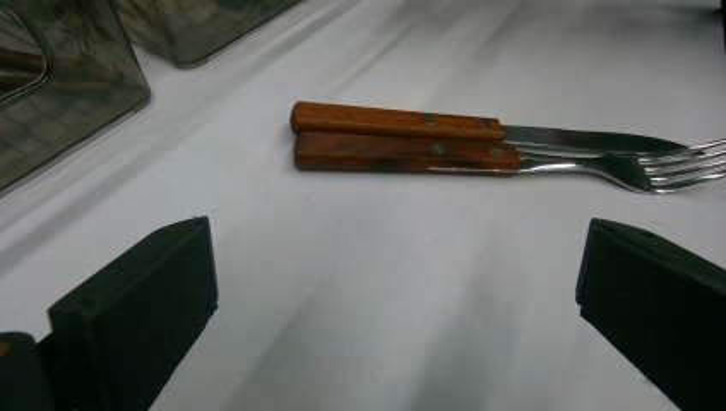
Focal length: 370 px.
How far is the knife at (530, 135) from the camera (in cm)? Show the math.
True size: about 18.8 cm
Edges: (291, 117), (682, 147)
Size in pixels = sqrt((682 - 291)^2 + (147 - 117)^2) = 392 px
Depth = focal length * true size / size in pixels = 370 * 18.8 / 392 = 17.7 cm
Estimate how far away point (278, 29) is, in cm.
23.0
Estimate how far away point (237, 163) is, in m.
0.16
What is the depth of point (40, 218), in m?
0.14
